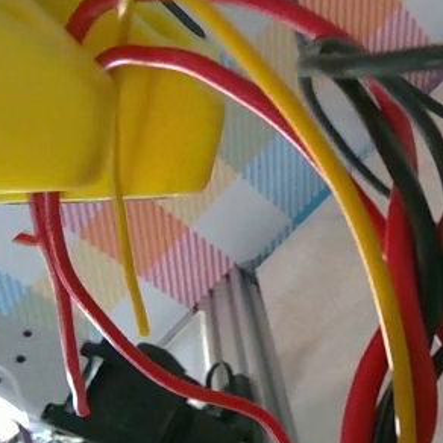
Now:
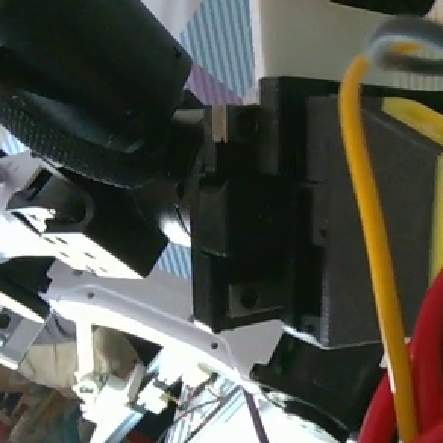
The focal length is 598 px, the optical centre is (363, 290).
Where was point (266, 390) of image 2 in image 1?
[58, 433]
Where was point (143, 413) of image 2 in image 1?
out of view
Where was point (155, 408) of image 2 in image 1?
out of view
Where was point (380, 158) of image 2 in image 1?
moved
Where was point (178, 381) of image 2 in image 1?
out of view
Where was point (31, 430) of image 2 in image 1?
out of view
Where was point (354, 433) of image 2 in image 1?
out of view
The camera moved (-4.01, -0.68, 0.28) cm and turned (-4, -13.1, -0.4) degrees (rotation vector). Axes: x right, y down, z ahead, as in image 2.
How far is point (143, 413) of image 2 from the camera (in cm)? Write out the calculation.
Same point in image 1: out of view, so can't triangulate
Depth by eye ≈ 130.6 cm
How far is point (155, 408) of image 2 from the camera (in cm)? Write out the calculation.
Same point in image 1: out of view, so can't triangulate
Depth by eye ≈ 128.8 cm
